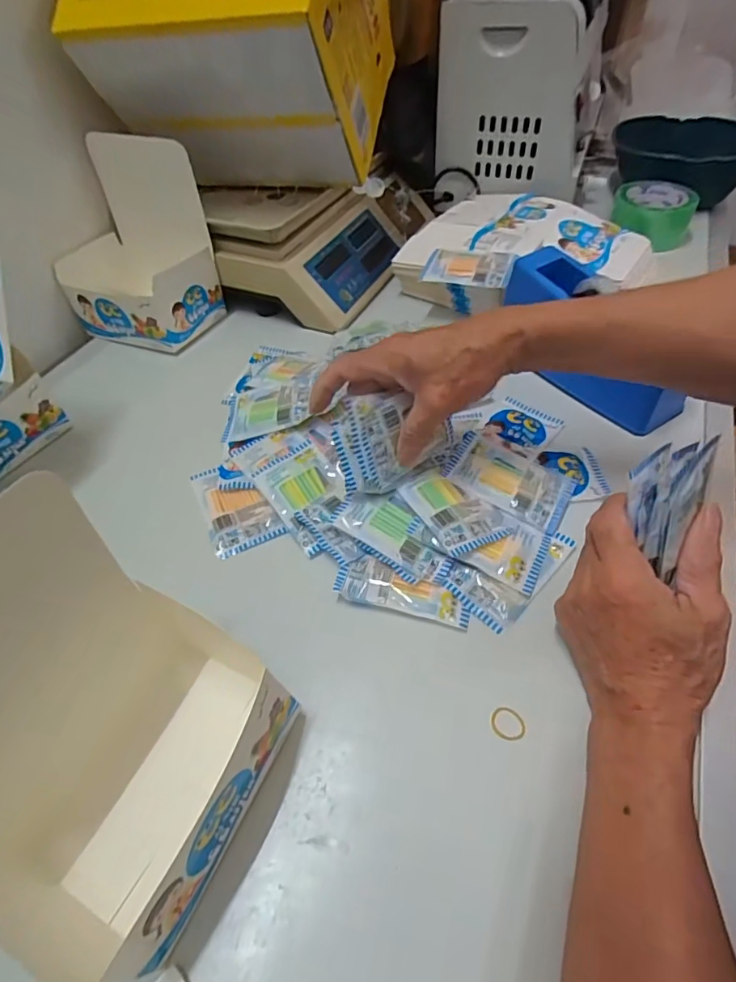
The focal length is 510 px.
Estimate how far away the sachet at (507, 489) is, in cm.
43.2
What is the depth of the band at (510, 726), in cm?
32.1
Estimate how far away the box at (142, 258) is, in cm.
59.0
